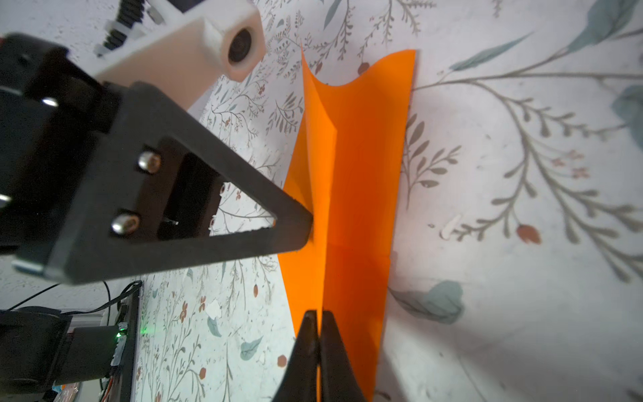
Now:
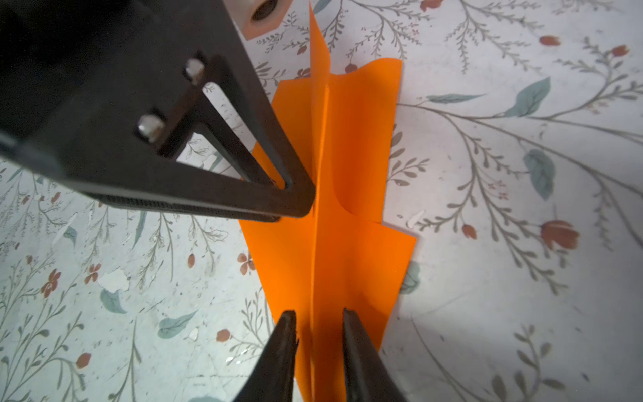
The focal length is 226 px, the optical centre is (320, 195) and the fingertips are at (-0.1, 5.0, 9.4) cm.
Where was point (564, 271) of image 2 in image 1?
out of view
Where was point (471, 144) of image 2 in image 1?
[518, 110]
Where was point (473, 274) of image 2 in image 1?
[541, 294]
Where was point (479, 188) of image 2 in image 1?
[537, 168]
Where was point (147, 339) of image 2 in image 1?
[234, 359]
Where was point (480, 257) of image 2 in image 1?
[550, 269]
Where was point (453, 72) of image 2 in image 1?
[482, 21]
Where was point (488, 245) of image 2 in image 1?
[562, 251]
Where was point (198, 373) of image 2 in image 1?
[267, 394]
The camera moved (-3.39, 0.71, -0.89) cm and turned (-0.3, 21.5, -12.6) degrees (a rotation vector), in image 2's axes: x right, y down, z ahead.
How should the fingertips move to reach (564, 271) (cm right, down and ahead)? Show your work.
In image 1: out of view, so can't triangulate
Estimated depth ≈ 8.4 cm
Right of the camera ≈ 9.2 cm
Down from the camera ≈ 2.7 cm
From the fingertips = (right, down, depth) − fingertips = (9.2, 2.7, 8.4) − (-0.1, 5.0, 9.4) = (9.3, -2.3, -1.0) cm
Between the fingers? no
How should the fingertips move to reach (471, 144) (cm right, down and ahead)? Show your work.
In image 1: (518, 110)
Lens distortion: small
Without the rotation = (518, 110) rotated by (0.3, -21.5, 12.6) degrees = (412, 154)
Shift in x = 412 − 471 = -59 px
Pixels from centre = 412 − 320 = 92 px
Depth = (focal length × move right − pixels from centre × move ahead) / shift = (226 × (-3.39) − 92 × (-0.89)) / (-59) = (-766.14 − (-81.88)) / (-59) = -684.26 / (-59) = 11.6 cm
Right of the camera = (x − centre x) × depth / focal length = (471 − 320) × 11.6 / 226 = 7.8 cm
Down from the camera = (y − centre y) × depth / focal length = (144 − 195) × 11.6 / 226 = -2.6 cm
From the fingertips = (right, down, depth) − fingertips = (7.8, -2.6, 11.6) − (-0.1, 5.0, 9.4) = (7.9, -7.6, 2.2) cm
Between the fingers? no
